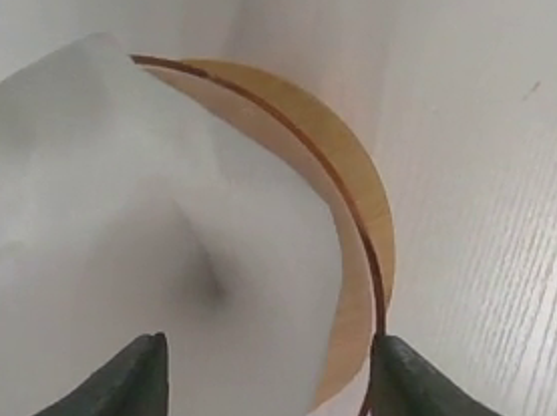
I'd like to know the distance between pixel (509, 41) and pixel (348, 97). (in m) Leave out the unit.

0.075

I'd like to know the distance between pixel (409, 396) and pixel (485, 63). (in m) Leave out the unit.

0.276

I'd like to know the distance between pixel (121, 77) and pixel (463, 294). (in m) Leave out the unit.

0.248

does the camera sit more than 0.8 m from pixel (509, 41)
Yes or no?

no

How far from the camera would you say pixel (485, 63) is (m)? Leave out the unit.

0.358

